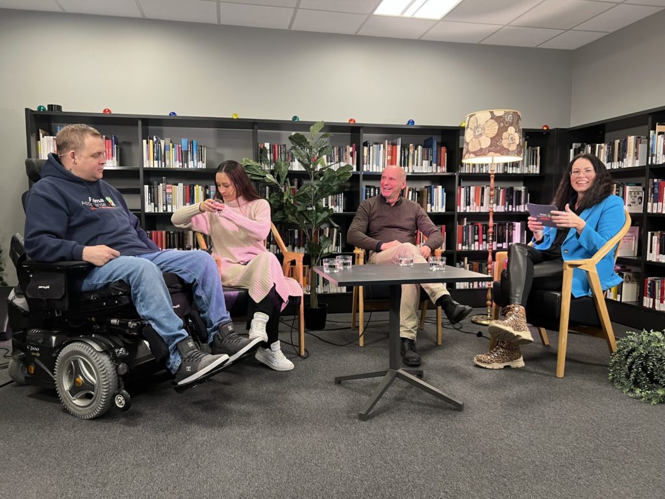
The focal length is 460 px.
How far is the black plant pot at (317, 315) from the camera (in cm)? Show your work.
Endpoints: (318, 303), (318, 330)
Real span ≈ 21.0 cm
Apparent span = 330 − 303 = 27 px
Depth = focal length × real span ÷ apparent span = 460 × 21.0 ÷ 27 = 357.8 cm
